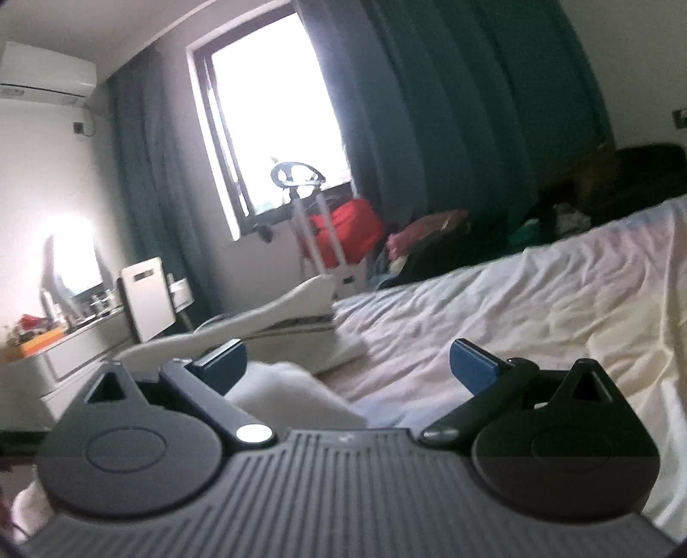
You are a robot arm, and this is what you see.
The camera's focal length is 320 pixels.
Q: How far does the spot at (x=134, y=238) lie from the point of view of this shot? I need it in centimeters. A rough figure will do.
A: 189 centimeters
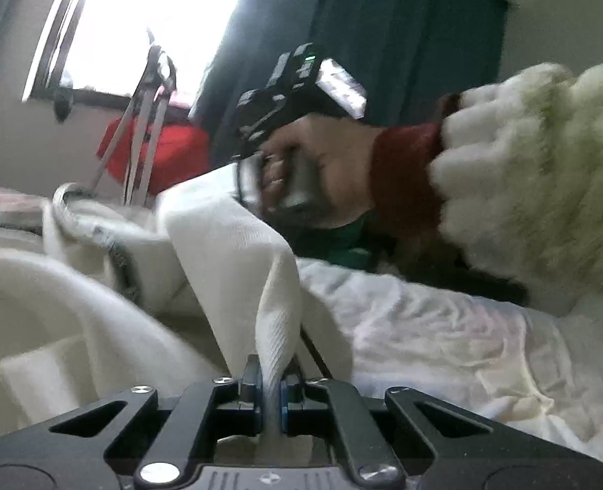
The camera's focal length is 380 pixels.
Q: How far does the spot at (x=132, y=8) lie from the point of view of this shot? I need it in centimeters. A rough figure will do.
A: 137 centimeters
